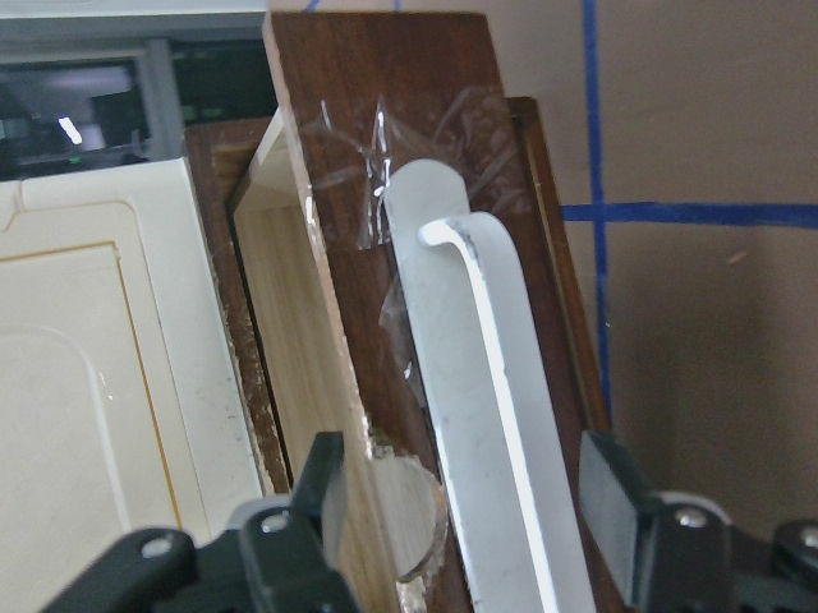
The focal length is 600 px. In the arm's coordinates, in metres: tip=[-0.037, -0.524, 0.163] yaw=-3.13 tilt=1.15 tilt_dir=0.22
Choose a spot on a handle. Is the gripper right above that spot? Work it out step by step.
Handle: at (493, 422)
Where the gripper would land: (462, 449)
Error right in the picture ~ 0.005 m
Error up in the picture ~ 0.009 m
Picture right, in the arm's axes = (cos(yaw), sin(yaw)) = (cos(-3.13), sin(-3.13)) = (-1.000, -0.012)
Picture up, in the arm's axes = (-sin(yaw), cos(yaw)) = (0.012, -1.000)
Move = error right * picture right + error up * picture up = 0.005 * (-1.000, -0.012) + 0.009 * (0.012, -1.000) = (-0.005, -0.009) m
Goal = tip + move = (-0.037, -0.524) + (-0.005, -0.009) = (-0.042, -0.533) m
Distance to move = sqrt((-0.005)**2 + (-0.009)**2) = 0.010 m
Lined up (within 0.02 m)? 0.010 < 0.02, so yes
